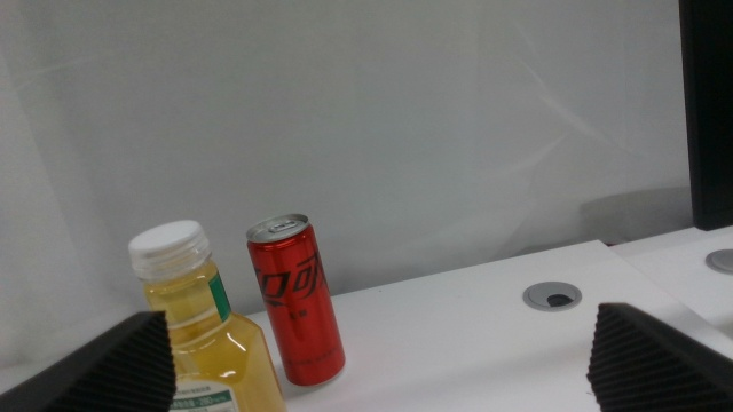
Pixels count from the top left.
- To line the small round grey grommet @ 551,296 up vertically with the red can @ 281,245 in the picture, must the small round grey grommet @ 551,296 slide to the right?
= no
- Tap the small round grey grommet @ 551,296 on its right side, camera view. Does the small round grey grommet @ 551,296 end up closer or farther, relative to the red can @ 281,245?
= closer
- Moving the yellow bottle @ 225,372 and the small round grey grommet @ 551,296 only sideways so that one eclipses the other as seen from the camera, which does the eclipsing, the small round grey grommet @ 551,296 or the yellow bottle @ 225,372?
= the yellow bottle
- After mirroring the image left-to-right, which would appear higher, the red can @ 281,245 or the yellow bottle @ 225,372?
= the red can
